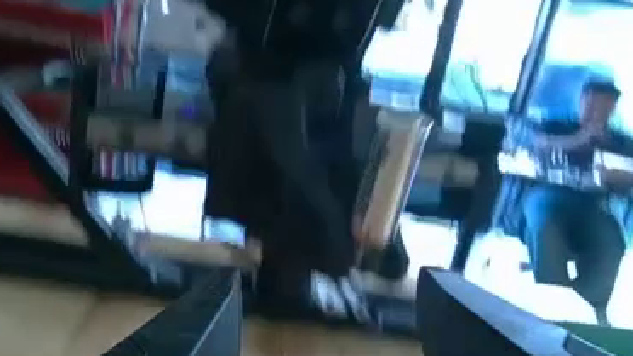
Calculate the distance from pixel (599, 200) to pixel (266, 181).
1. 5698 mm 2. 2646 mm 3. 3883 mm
2. 2646 mm
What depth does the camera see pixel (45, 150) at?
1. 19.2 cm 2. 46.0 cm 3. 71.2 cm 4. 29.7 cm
2. 46.0 cm
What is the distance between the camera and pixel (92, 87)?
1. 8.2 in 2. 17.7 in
1. 8.2 in
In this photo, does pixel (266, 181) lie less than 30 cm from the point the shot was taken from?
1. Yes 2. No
1. Yes
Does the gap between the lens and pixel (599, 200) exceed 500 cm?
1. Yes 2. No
2. No
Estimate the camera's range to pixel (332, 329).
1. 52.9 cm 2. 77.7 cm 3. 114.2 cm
1. 52.9 cm
